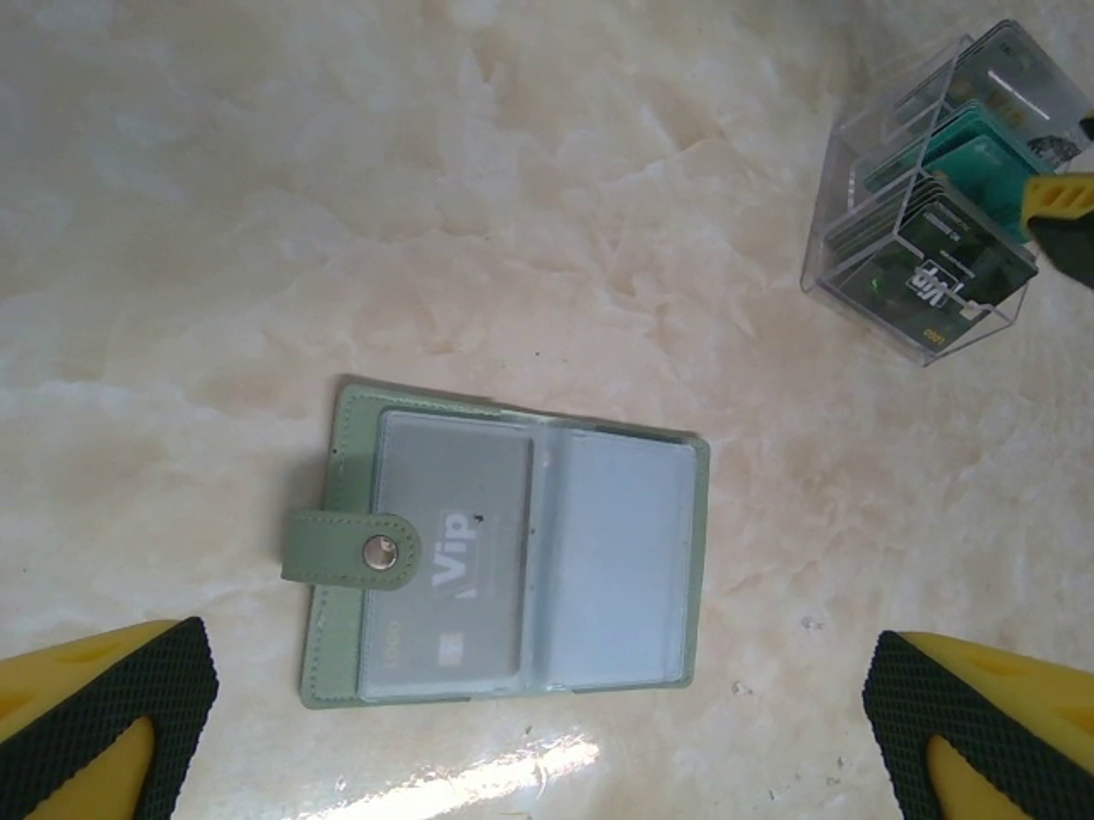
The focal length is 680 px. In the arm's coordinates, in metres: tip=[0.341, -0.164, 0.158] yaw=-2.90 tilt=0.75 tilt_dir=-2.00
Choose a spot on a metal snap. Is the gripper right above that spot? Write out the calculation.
Metal snap: pixel (383, 552)
Where the gripper would land: (335, 569)
Offset right in the image ≈ 0.014 m
Offset up in the image ≈ 0.005 m
Image right, in the arm's axes = (cos(yaw), sin(yaw)) = (cos(-2.90), sin(-2.90)) = (-0.971, -0.239)
Image up, in the arm's axes = (-sin(yaw), cos(yaw)) = (0.239, -0.971)
Move = offset right × image right + offset up × image up = 0.014 × (-0.971, -0.239) + 0.005 × (0.239, -0.971) = (-0.012, -0.008) m
New position = tip + move = (0.341, -0.164) + (-0.012, -0.008) = (0.329, -0.172) m
Distance to move = √((-0.012)² + (-0.008)²) = 0.014 m
Lined up (within 0.02 m)? 0.014 < 0.02, so yes
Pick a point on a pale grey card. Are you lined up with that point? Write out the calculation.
Pale grey card: pixel (448, 573)
Where the gripper would land: (335, 569)
Offset right in the image ≈ 0.042 m
Offset up in the image ≈ -0.005 m
Image right, in the arm's axes = (cos(yaw), sin(yaw)) = (cos(-2.90), sin(-2.90)) = (-0.971, -0.239)
Image up, in the arm's axes = (-sin(yaw), cos(yaw)) = (0.239, -0.971)
Move = offset right × image right + offset up × image up = 0.042 × (-0.971, -0.239) + (-0.005) × (0.239, -0.971) = (-0.042, -0.005) m
New position = tip + move = (0.341, -0.164) + (-0.042, -0.005) = (0.299, -0.169) m
Distance to move = √((-0.042)² + (-0.005)²) = 0.042 m
Lined up (within 0.02 m)? 0.042 ≥ 0.02, so no
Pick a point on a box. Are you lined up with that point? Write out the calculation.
Box: pixel (855, 257)
Where the gripper would land: (335, 569)
Offset right in the image ≈ 0.233 m
Offset up in the image ≈ 0.133 m
Image right, in the arm's axes = (cos(yaw), sin(yaw)) = (cos(-2.90), sin(-2.90)) = (-0.971, -0.239)
Image up, in the arm's axes = (-sin(yaw), cos(yaw)) = (0.239, -0.971)
Move = offset right × image right + offset up × image up = 0.233 × (-0.971, -0.239) + 0.133 × (0.239, -0.971) = (-0.194, -0.185) m
New position = tip + move = (0.341, -0.164) + (-0.194, -0.185) = (0.147, -0.349) m
Distance to move = √((-0.194)² + (-0.185)²) = 0.268 m
Lined up (within 0.02 m)? 0.268 ≥ 0.02, so no
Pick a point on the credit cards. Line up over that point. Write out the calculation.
Credit cards: pixel (975, 163)
Where the gripper would land: (335, 569)
Offset right in the image ≈ 0.275 m
Offset up in the image ≈ 0.175 m
Image right, in the arm's axes = (cos(yaw), sin(yaw)) = (cos(-2.90), sin(-2.90)) = (-0.971, -0.239)
Image up, in the arm's axes = (-sin(yaw), cos(yaw)) = (0.239, -0.971)
Move = offset right × image right + offset up × image up = 0.275 × (-0.971, -0.239) + 0.175 × (0.239, -0.971) = (-0.225, -0.236) m
New position = tip + move = (0.341, -0.164) + (-0.225, -0.236) = (0.116, -0.400) m
Distance to move = √((-0.225)² + (-0.236)²) = 0.326 m
Lined up already (within 0.02 m)? 0.326 ≥ 0.02, so no
